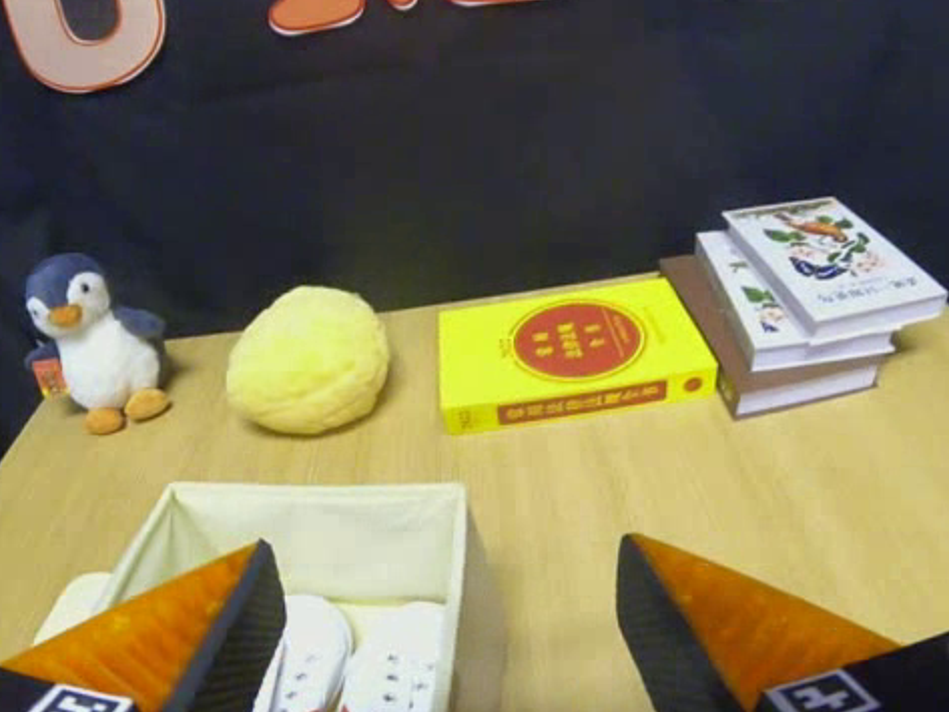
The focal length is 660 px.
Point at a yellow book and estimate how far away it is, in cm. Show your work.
Pixel: (556, 356)
Edge pixels: (440, 372), (699, 332)
Size in pixels = √((699 − 440)² + (372 − 332)²) = 262 px
Actual size ≈ 25.8 cm
Depth = focal length × actual size / size in pixels = 660 × 25.8 / 262 = 65.0 cm
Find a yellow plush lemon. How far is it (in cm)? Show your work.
Pixel: (307, 366)
Edge pixels: (229, 361), (388, 361)
Size in pixels = 388 − 229 = 159 px
Actual size ≈ 15.3 cm
Depth = focal length × actual size / size in pixels = 660 × 15.3 / 159 = 63.5 cm
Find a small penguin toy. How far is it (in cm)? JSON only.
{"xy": [103, 335], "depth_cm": 66.4}
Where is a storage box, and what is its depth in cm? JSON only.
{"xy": [380, 542], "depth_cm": 36.5}
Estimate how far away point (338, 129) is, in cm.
80.9
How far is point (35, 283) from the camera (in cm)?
61.7
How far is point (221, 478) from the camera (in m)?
0.591
